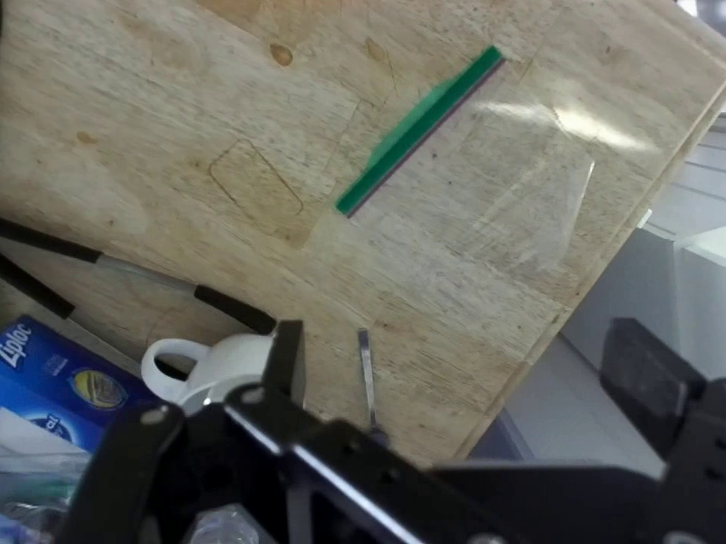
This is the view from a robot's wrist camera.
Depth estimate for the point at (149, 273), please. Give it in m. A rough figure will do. 0.44 m
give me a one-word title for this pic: tabletop
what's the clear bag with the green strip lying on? a wooden tabletop
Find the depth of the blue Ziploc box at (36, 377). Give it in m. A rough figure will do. 0.40 m
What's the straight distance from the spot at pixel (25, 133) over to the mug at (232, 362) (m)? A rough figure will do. 0.23 m
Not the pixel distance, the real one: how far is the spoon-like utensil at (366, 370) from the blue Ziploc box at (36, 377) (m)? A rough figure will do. 0.26 m
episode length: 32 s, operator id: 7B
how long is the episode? the episode is 32 s long.
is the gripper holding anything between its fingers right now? no, nothing visible
